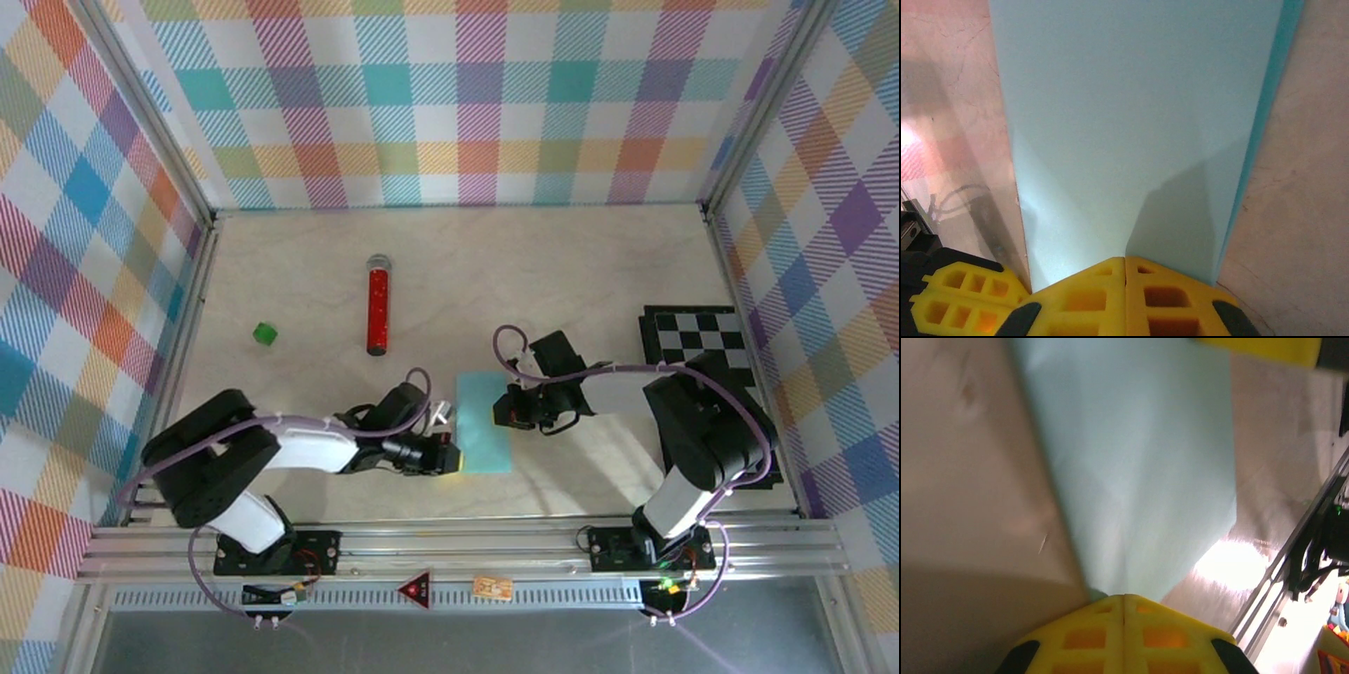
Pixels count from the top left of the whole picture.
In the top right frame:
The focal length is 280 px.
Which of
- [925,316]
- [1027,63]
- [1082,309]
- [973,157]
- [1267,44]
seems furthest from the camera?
[973,157]

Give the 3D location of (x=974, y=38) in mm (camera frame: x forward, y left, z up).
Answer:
(132, 71, 63)

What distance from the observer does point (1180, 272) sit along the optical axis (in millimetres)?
78

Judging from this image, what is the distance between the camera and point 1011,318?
2.31 inches

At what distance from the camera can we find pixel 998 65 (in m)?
0.121

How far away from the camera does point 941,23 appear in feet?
0.509

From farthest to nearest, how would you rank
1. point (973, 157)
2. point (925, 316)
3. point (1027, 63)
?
point (973, 157) > point (925, 316) > point (1027, 63)

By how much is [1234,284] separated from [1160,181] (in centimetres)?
3.1

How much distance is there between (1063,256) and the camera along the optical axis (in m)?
0.124

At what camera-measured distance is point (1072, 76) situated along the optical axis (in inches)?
3.49

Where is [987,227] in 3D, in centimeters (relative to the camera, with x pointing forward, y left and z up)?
(19.1, 9.4, -4.1)

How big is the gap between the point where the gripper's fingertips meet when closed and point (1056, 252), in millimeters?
47

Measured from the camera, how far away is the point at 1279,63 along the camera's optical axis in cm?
4.9

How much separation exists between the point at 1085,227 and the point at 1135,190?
3.4 cm

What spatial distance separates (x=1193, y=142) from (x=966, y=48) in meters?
0.135

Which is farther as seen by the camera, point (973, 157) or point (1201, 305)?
point (973, 157)

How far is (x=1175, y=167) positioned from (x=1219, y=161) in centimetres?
1.2

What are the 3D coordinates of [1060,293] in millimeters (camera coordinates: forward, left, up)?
(68, 15, -31)

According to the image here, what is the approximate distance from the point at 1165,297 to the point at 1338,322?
3.6 centimetres

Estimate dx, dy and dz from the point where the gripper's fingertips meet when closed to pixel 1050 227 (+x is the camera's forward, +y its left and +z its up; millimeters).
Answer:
(33, 34, 8)

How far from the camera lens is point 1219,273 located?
6.9 cm

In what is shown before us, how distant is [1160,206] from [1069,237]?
2.15 inches

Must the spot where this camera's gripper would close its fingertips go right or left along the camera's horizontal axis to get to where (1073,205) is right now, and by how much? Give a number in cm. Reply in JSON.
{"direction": "left", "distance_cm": 2.1}

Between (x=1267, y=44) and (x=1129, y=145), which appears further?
(x=1129, y=145)

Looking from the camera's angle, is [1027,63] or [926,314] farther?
[926,314]

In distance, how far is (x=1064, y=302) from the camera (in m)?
0.067

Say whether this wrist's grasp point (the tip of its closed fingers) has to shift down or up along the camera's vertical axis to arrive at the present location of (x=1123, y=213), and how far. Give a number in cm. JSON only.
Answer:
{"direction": "up", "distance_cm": 2.1}
